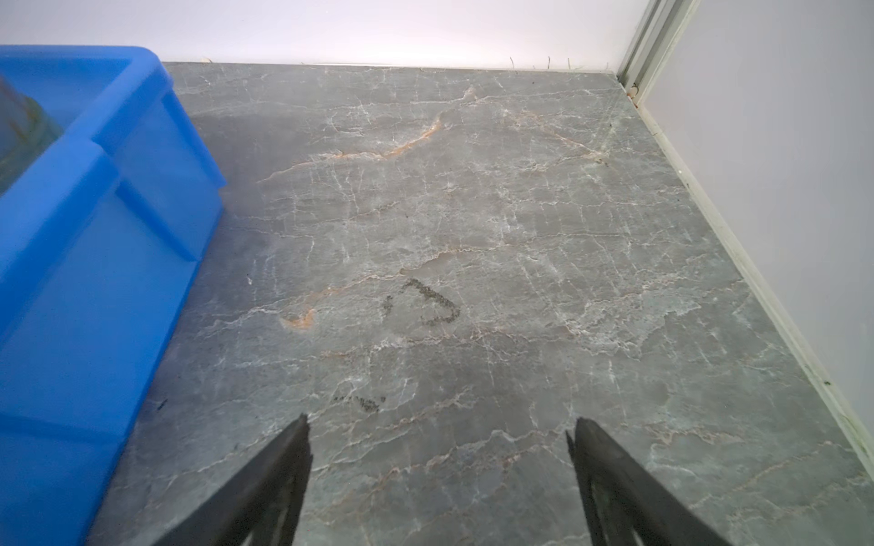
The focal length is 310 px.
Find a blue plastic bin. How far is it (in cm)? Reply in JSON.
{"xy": [129, 217], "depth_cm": 14.8}
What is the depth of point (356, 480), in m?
0.149
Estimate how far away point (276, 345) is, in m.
0.181
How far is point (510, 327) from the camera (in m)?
0.194
